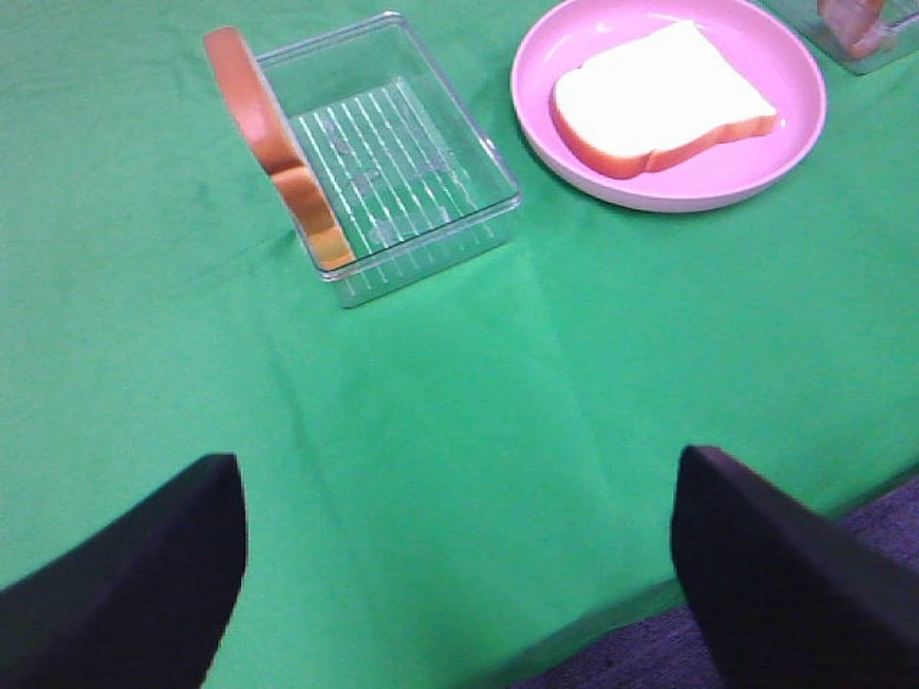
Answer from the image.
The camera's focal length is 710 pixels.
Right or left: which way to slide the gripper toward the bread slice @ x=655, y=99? I'm going with right.
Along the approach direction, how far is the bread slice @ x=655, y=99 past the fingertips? Approx. 40.6cm.
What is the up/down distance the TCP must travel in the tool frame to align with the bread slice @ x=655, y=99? Jog 3.6cm up.
